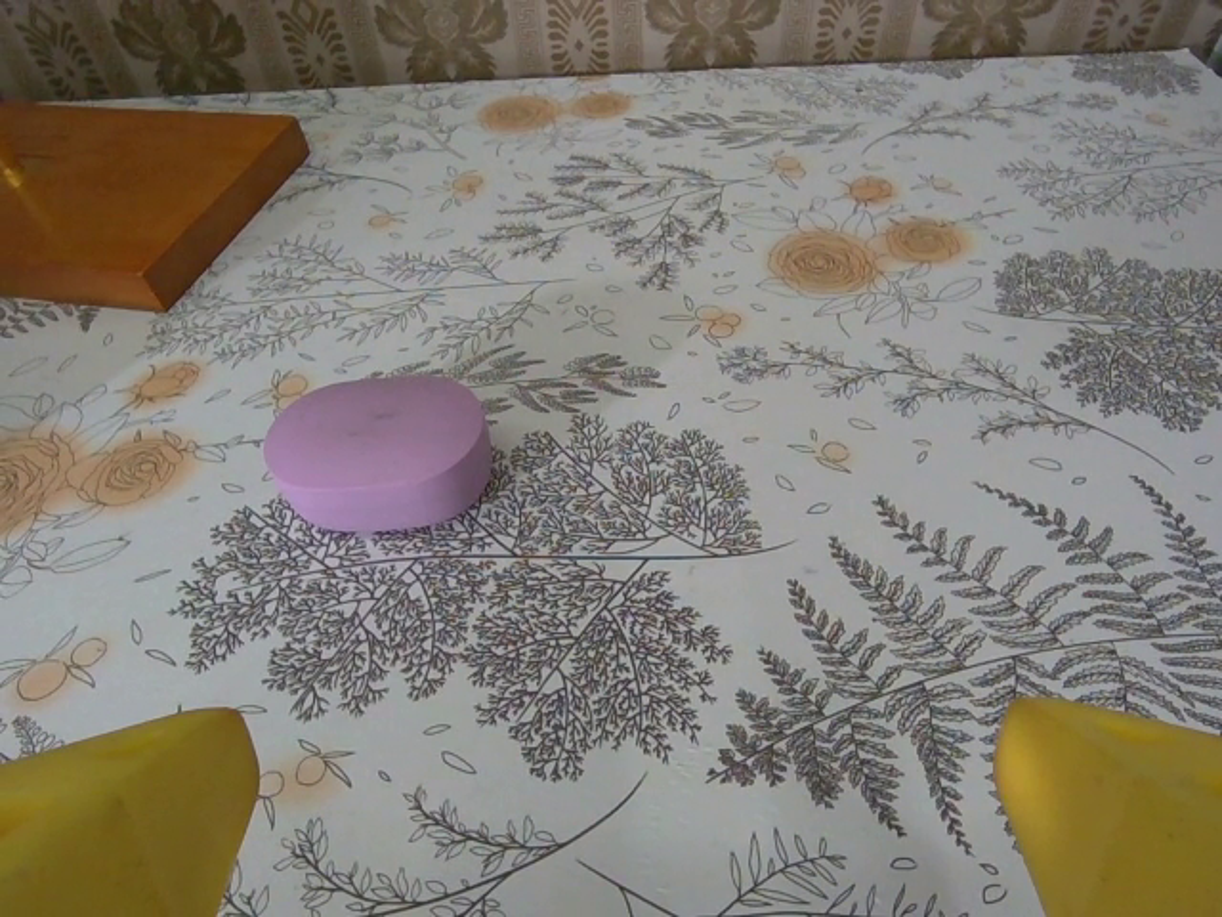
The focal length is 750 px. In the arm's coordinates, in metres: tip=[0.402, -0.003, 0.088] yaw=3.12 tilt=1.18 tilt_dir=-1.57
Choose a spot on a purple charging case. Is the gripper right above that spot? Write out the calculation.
Purple charging case: pixel (375, 451)
Where the gripper would land: (643, 886)
Offset right in the picture: about -0.064 m
Offset up in the picture: about 0.095 m
Picture right, in the arm's axes = (cos(yaw), sin(yaw)) = (cos(3.12), sin(3.12)) = (-1.000, 0.022)
Picture up, in the arm's axes = (-sin(yaw), cos(yaw)) = (-0.022, -1.000)
Move = offset right * picture right + offset up * picture up = -0.064 * (-1.000, 0.022) + 0.095 * (-0.022, -1.000) = (0.062, -0.096) m
Goal = tip + move = (0.402, -0.003) + (0.062, -0.096) = (0.464, -0.099) m
Length of the move = sqrt(0.062^2 + (-0.096)^2) = 0.114 m
Lined up (within 0.02 m)? 0.114 >= 0.02, so no
